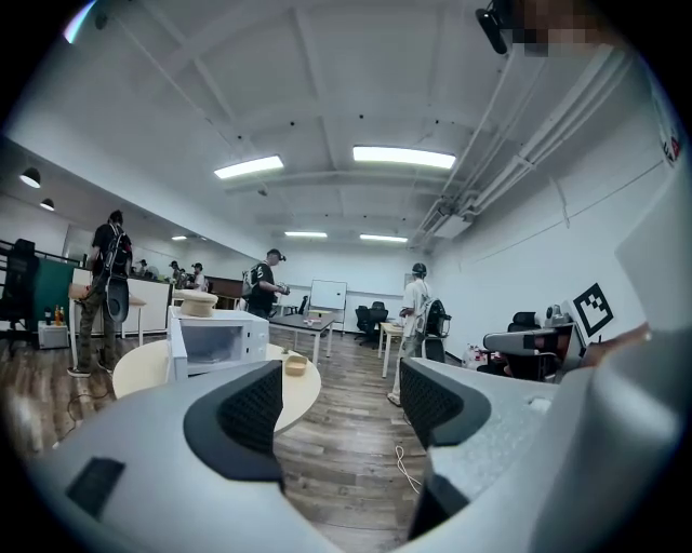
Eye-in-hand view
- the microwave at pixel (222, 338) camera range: 72cm
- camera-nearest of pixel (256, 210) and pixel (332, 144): pixel (332, 144)
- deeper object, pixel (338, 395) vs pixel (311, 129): pixel (311, 129)
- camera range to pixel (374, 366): 278cm
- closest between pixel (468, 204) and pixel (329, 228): pixel (468, 204)
